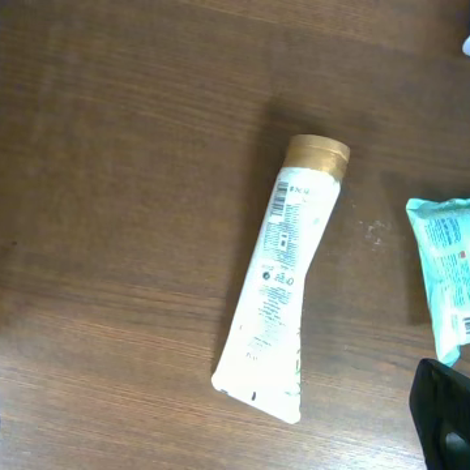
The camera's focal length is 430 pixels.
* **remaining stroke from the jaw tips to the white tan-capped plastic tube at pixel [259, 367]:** 17.6 cm
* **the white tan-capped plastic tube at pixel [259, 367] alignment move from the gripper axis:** right by 4.1 cm, then down by 16.1 cm
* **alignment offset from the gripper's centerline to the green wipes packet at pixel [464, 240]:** right by 19.4 cm, then down by 7.0 cm
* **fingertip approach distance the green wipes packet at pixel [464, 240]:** 21.3 cm
